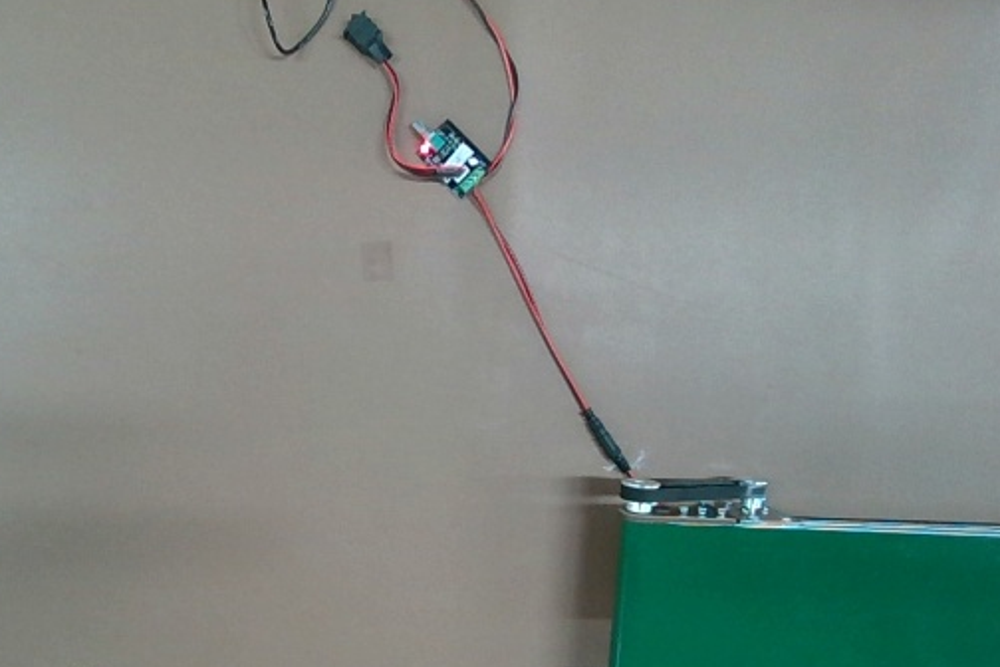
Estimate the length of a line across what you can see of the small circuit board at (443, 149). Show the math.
True span ≈ 6.4 cm
Endpoints: (417, 122), (477, 183)
Span in the image = √((477 - 417)² + (183 - 122)²) = 86 px
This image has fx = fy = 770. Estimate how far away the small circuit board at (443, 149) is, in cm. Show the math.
Depth = focal length · true span / span in the image = 770 · 6.4 / 86 = 57.3 cm
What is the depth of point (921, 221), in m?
0.61
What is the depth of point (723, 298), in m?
0.60
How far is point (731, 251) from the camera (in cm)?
60.0
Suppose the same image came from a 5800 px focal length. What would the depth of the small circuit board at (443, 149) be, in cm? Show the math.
Depth = focal length · true span / span in the image = 5800 · 6.4 / 86 = 431.6 cm
